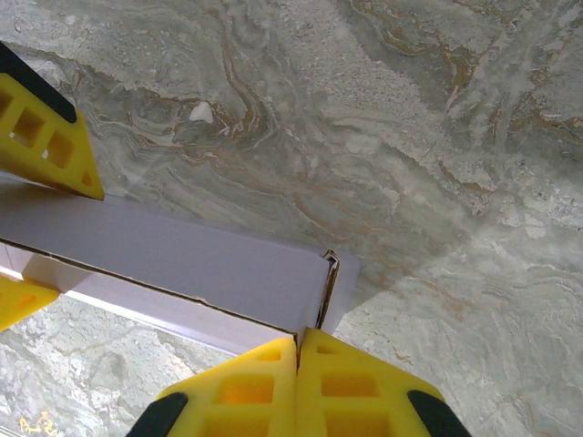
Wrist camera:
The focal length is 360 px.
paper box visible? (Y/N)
Y

